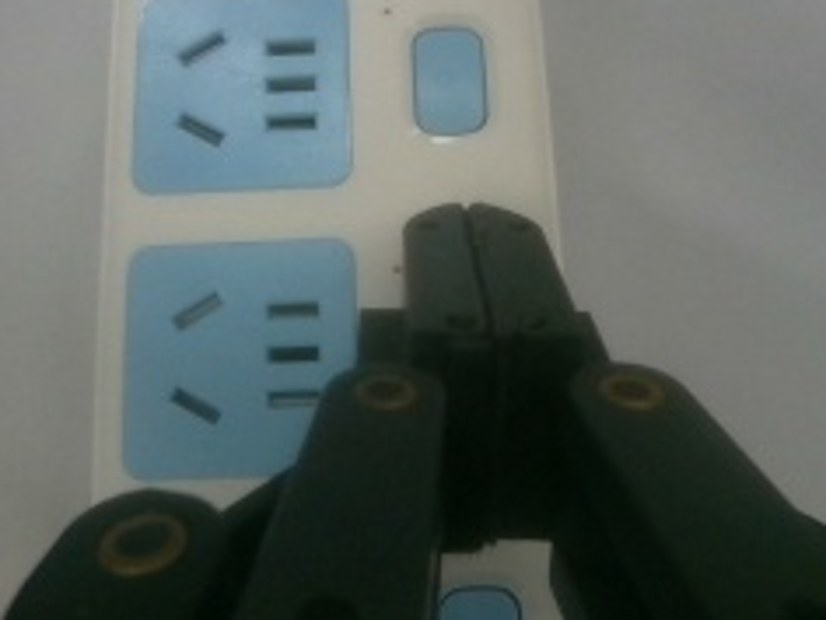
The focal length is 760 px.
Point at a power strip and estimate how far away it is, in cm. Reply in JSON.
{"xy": [330, 89], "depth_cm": 12.1}
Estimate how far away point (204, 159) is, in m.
0.119
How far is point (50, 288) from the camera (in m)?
0.145
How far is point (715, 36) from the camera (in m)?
0.154
